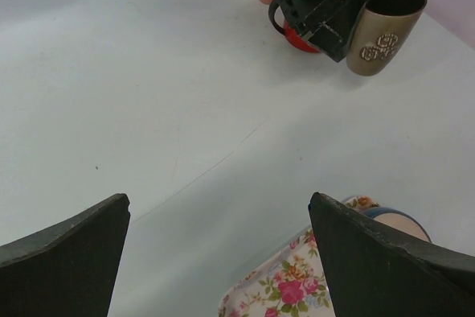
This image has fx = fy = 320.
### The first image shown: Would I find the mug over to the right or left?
Right

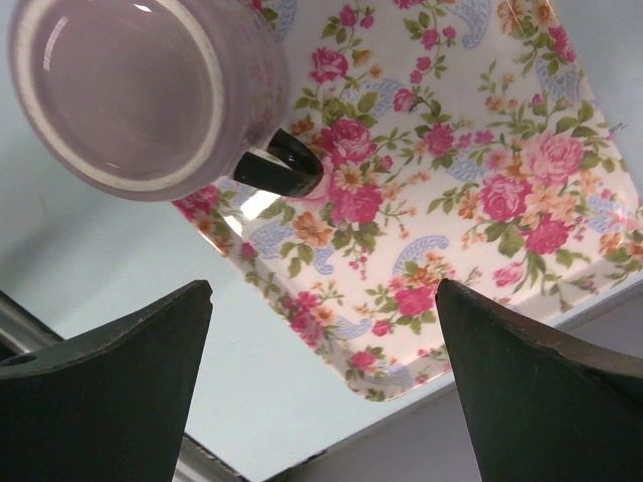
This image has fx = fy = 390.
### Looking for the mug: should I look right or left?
Left

